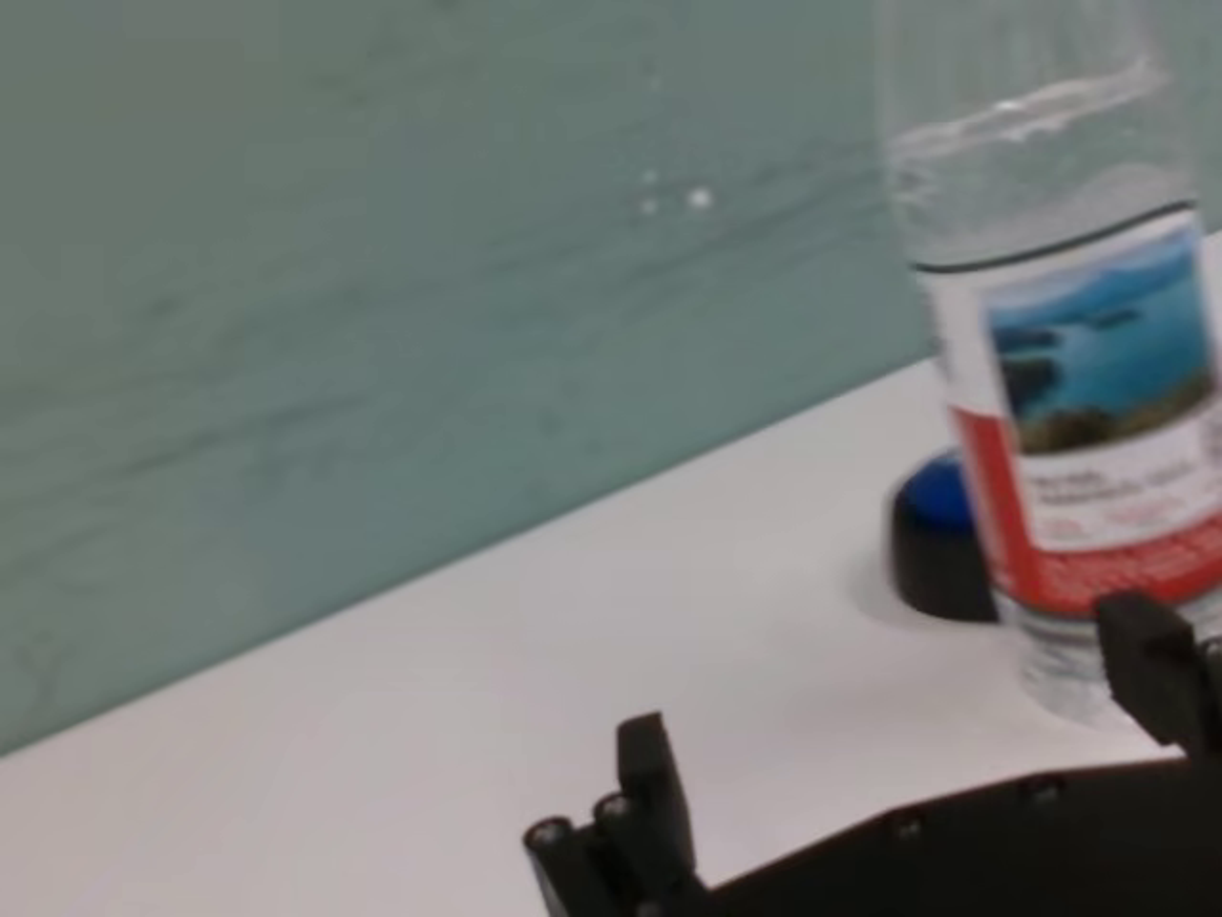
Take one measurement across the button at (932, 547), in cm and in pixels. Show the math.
Real span ≈ 5.1 cm
Endpoints: (916, 472), (949, 619)
Span in the image = √((949 - 916)² + (619 - 472)²) = 151 px
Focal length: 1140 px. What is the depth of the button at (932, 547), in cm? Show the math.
Distance = focal length · real span / span in the image = 1140 · 5.1 / 151 = 38.5 cm
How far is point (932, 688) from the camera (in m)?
0.333
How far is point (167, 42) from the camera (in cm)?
47.9
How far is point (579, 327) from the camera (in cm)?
56.1
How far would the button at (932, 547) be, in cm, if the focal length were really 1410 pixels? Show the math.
Distance = focal length · real span / span in the image = 1410 · 5.1 / 151 = 47.6 cm
